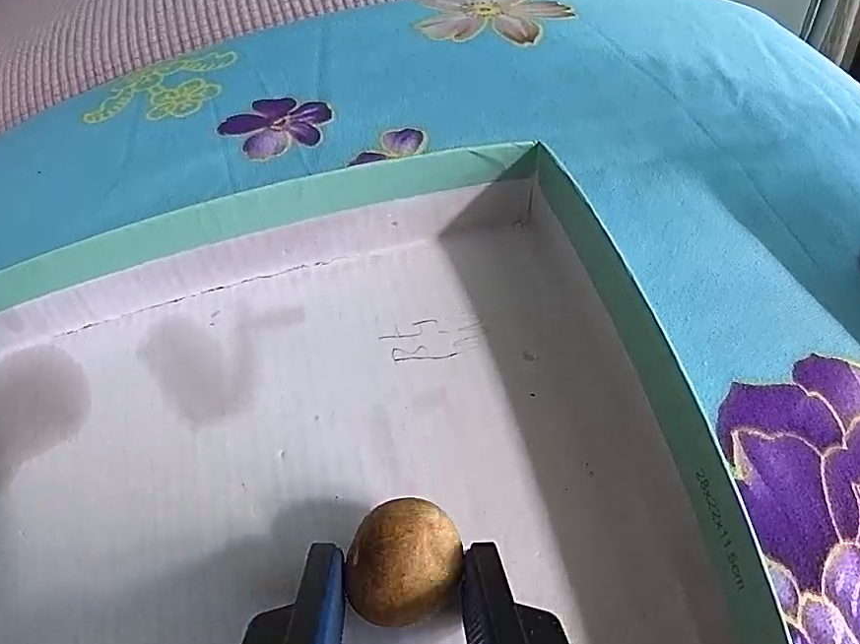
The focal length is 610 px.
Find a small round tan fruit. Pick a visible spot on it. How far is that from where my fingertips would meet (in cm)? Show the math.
Where the fingertips would meet: at (400, 572), depth ≈ 12.9 cm
Small round tan fruit: at (405, 562), depth ≈ 11.0 cm
Ahead = object depth - fingertip depth = 11.0 - 12.9 = -1.9 cm
Right of the fingertips ≈ 0.1 cm
Down from the fingertips ≈ -0.7 cm
Distance = sqrt(ahead^2 + right^2 + down^2) = sqrt((-1.9)^2 + 0.1^2 + (-0.7)^2) = 2.0 cm
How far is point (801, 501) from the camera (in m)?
0.124
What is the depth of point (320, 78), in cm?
23.6
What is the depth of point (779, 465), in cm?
13.0
